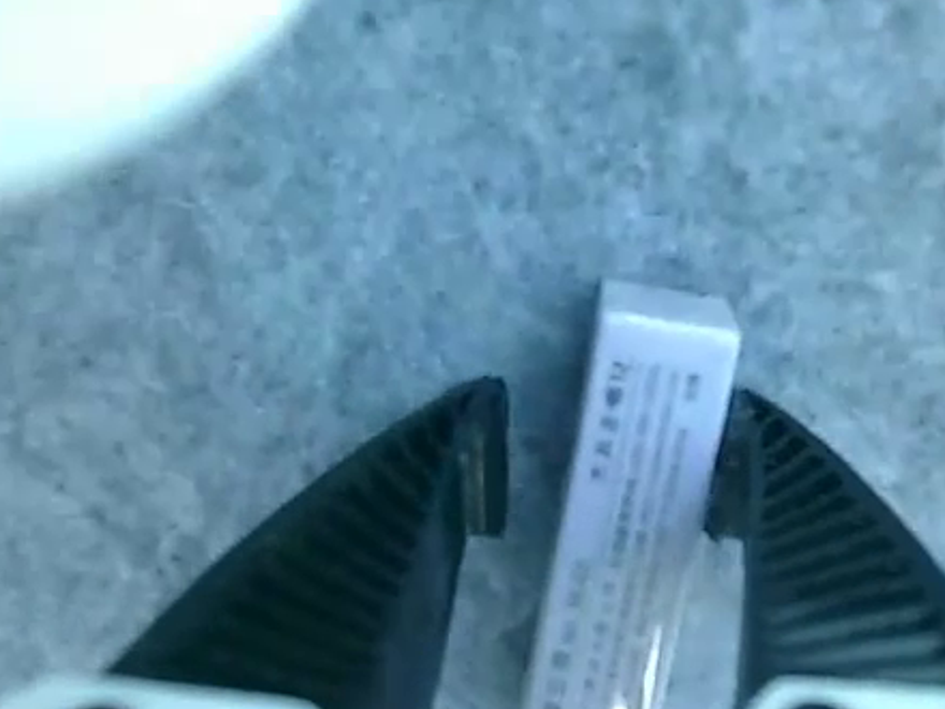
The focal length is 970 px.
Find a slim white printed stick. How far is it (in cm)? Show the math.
Location: (649, 394)
Endpoints: (562, 506), (704, 533)
Span in the image = √((704 - 562)² + (533 - 506)²) = 145 px
Physical span ≈ 1.6 cm
Depth = focal length · physical span / span in the image = 970 · 1.6 / 145 = 10.7 cm
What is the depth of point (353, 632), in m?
0.085
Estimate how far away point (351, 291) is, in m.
0.119
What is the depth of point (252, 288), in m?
0.120
